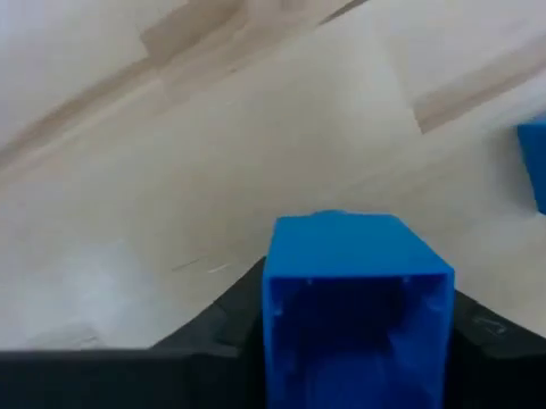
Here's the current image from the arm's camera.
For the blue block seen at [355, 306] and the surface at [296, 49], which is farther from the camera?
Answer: It would be the surface at [296, 49].
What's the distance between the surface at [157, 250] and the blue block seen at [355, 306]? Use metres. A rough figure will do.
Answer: ~0.08 metres
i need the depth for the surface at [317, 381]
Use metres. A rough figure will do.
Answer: Close to 0.07 metres.
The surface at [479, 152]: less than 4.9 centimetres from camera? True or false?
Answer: false
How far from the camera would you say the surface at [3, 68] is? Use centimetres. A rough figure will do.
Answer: The depth is 12 centimetres.
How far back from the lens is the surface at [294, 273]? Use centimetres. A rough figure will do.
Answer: I'd say 7 centimetres.
